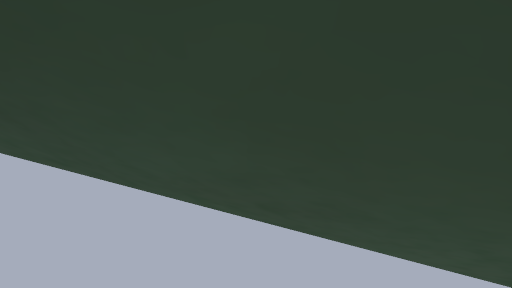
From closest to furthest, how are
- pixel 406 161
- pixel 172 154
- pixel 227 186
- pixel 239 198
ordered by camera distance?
1. pixel 406 161
2. pixel 172 154
3. pixel 227 186
4. pixel 239 198

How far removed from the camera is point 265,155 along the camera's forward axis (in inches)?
18.92

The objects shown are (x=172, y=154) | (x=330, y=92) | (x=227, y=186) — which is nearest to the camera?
(x=330, y=92)

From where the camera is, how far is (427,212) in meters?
0.545

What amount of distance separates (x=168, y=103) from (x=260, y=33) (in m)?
0.171

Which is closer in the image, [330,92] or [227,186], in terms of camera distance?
[330,92]

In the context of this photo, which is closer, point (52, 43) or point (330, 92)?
point (330, 92)

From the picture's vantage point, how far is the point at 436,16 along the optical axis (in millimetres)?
216

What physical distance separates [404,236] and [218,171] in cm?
36.7

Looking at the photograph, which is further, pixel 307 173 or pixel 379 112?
pixel 307 173

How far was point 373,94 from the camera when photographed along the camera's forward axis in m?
0.301

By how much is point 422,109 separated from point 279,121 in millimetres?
132

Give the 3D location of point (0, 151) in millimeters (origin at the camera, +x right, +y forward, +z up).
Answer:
(-535, 818, -16)

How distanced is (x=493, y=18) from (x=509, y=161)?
0.639 feet

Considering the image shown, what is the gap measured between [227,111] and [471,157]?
0.234m

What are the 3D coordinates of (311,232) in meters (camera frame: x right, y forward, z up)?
(0.123, 0.869, -0.197)

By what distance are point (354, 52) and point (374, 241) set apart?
24.83 inches

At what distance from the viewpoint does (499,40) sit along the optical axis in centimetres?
22.1

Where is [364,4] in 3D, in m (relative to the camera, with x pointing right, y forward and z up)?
(0.061, 0.219, 0.078)

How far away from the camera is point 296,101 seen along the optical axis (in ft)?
1.111

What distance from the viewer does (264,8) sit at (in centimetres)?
24.1

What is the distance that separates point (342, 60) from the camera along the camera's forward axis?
0.889ft

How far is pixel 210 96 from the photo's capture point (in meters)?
0.367
